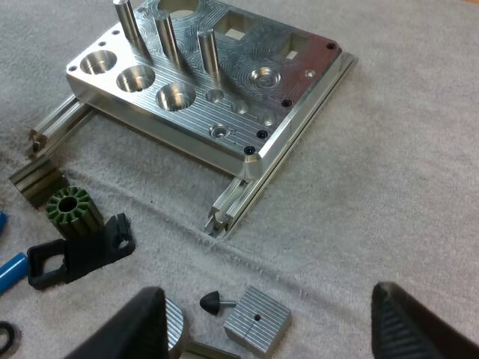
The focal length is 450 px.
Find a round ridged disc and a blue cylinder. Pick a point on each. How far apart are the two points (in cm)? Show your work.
Round ridged disc: at (72, 211), depth ≈ 40.8 cm
Blue cylinder: at (13, 269), depth ≈ 40.8 cm
Gap across the image ≈ 7.3 cm
Depth gap = 40.8 − 40.8 = 0.0 cm
Total distance = √(gap across the image² + depth gap²) = √(7.3² + 0.0²) = 7.3 cm
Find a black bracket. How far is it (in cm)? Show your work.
Position in the image: (87, 253)
Opposite edges: (73, 239), (86, 274)
Apparent size = √((86 − 73)² + (274 − 239)²) = 37 px
True size ≈ 3.4 cm
Distance from the camera = focal length × true size / apparent size = 450 × 3.4 / 37 = 41.4 cm
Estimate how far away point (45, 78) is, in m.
0.569
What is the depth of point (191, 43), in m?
0.504
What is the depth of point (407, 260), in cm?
40.9
